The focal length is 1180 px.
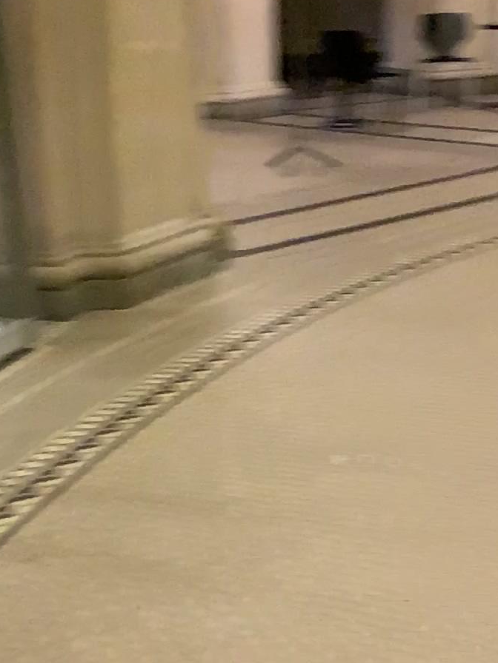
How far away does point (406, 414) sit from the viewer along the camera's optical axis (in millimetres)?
3600

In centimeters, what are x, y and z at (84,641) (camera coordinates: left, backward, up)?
(34, -243, -65)

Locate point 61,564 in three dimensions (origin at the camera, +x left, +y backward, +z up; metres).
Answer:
(0.44, -2.75, -0.55)

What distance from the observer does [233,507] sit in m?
3.02

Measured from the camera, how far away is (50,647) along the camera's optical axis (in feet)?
7.91

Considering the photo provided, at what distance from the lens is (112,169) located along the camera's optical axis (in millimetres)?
4995

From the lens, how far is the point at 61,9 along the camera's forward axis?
470cm

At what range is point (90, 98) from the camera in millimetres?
4865

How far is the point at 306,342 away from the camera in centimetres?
429

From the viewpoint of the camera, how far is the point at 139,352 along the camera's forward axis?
4.25 meters

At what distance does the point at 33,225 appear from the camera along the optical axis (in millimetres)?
4792
